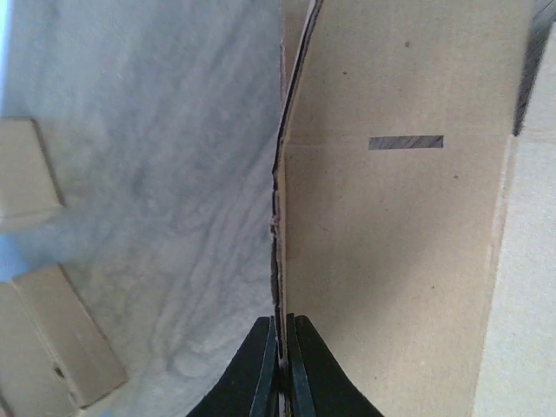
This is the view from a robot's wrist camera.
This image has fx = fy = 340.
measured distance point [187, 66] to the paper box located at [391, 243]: 190 mm.
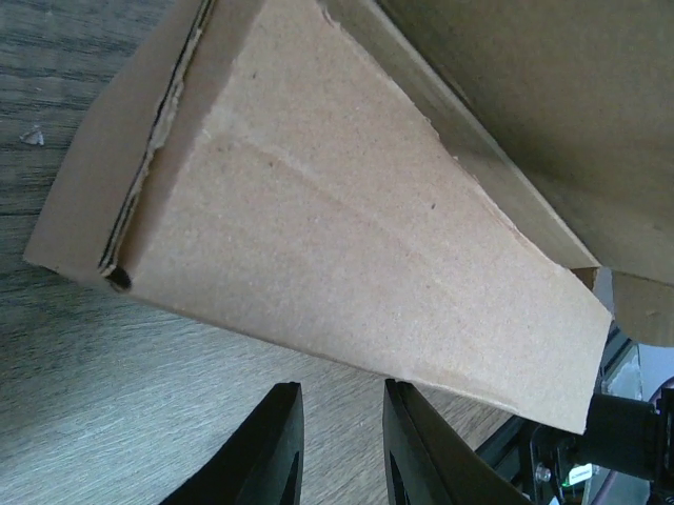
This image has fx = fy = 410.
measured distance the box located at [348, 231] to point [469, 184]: 36 mm.
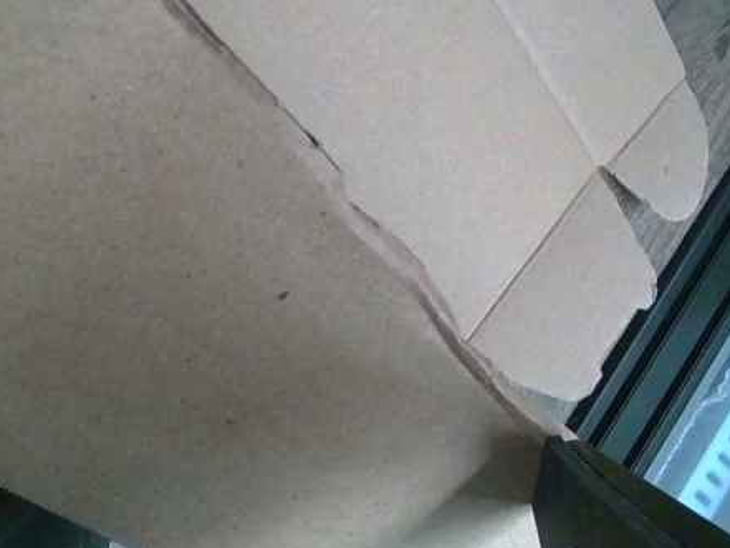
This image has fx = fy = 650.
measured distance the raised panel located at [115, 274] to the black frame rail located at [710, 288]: 292 mm.
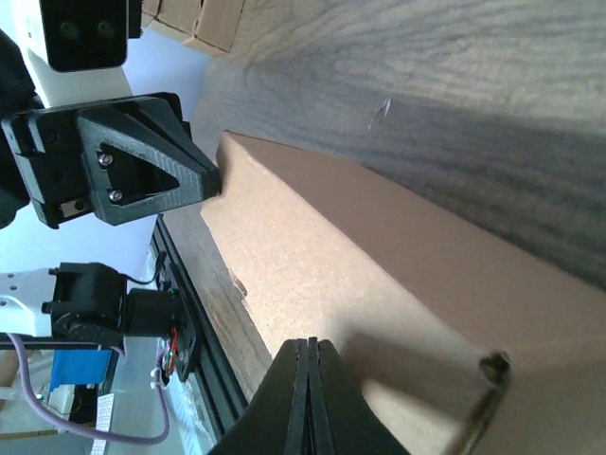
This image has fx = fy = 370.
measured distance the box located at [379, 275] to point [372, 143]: 172 mm.
